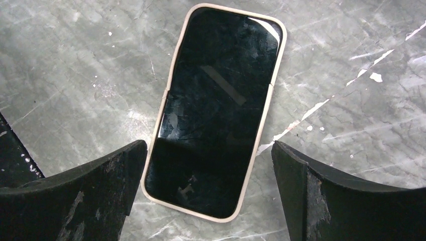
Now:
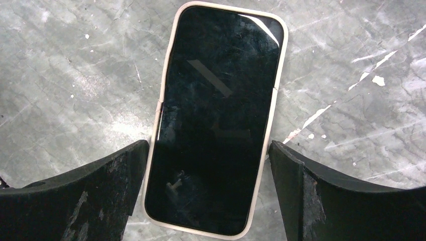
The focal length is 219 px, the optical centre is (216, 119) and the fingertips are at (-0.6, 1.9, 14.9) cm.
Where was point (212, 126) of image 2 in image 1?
[211, 114]
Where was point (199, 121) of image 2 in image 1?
[200, 109]
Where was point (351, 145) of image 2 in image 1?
[348, 138]
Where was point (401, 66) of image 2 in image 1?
[398, 63]
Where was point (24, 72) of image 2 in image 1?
[56, 63]
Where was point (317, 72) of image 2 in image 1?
[316, 68]
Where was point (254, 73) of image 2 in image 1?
[253, 69]
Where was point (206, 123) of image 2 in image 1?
[206, 111]
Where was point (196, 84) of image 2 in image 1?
[200, 76]
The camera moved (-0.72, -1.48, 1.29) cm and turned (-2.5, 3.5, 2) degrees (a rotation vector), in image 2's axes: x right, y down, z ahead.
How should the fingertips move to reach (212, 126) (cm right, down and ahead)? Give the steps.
Same point in image 1: (211, 114)
Lens distortion: small
Corrected for the turn = (211, 114) rotated by (2.5, -3.5, -2) degrees = (197, 105)
Shift in y = 105 - 126 = -21 px
Pixels from centre = 105 - 119 = -14 px
Depth = (focal length · move down - pixels from centre · move ahead) / shift = (219 · (-1.48) - (-14) · 1.29) / (-21) = (-324.12 - (-18.06)) / (-21) = -306.06 / (-21) = 14.6 cm
Right of the camera = (x - centre x) · depth / focal length = (212 - 216) · 14.6 / 219 = -0.3 cm
Down from the camera = (y - centre y) · depth / focal length = (126 - 119) · 14.6 / 219 = 0.5 cm
From the fingertips = (right, down, depth) - fingertips = (-0.3, 0.5, 14.6) - (-0.6, 1.9, 14.9) = (0.3, -1.4, -0.3) cm
Would closing now pinch that exact spot? maybe
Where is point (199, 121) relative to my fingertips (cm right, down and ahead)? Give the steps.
Same point in image 1: (200, 109)
Lens distortion: small
Corrected for the turn = (200, 109) rotated by (2.5, -3.5, -2) degrees = (186, 100)
Shift in y = 100 - 121 = -21 px
Pixels from centre = 100 - 119 = -19 px
Depth = (focal length · move down - pixels from centre · move ahead) / shift = (219 · (-1.48) - (-19) · 1.29) / (-21) = (-324.12 - (-24.51)) / (-21) = -299.61 / (-21) = 14.3 cm
Right of the camera = (x - centre x) · depth / focal length = (199 - 216) · 14.3 / 219 = -1.1 cm
Down from the camera = (y - centre y) · depth / focal length = (121 - 119) · 14.3 / 219 = 0.1 cm
From the fingertips = (right, down, depth) - fingertips = (-1.1, 0.1, 14.3) - (-0.6, 1.9, 14.9) = (-0.5, -1.8, -0.6) cm
Would closing now pinch that exact spot? maybe
